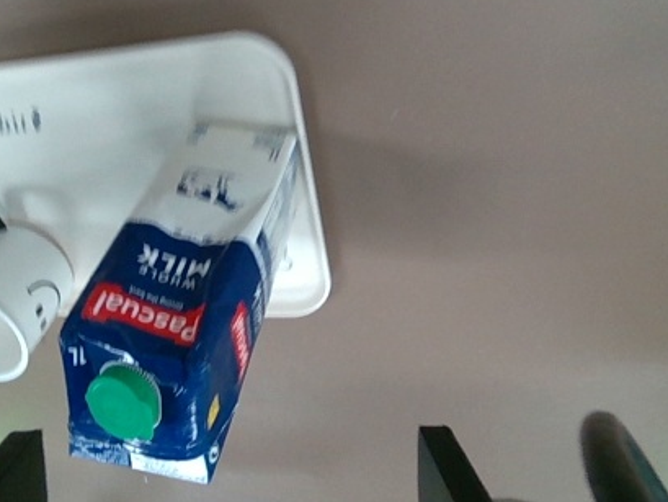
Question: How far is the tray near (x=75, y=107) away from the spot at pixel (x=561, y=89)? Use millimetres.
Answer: 311 millimetres.

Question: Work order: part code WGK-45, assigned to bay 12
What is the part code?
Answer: The part code is WGK-45.

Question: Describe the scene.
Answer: A blue and white carton of Pascual whole milk with a green cap rests partly on a white tray, with a white cup beside it at the left edge. They are on a plain, greyish-beige surface. Dark parts of a gripper show along the bottom edge.

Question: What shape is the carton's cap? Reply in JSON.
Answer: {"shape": "round"}

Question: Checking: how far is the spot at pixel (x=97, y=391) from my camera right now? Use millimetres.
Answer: 261 millimetres.

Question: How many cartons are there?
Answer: There is one carton.

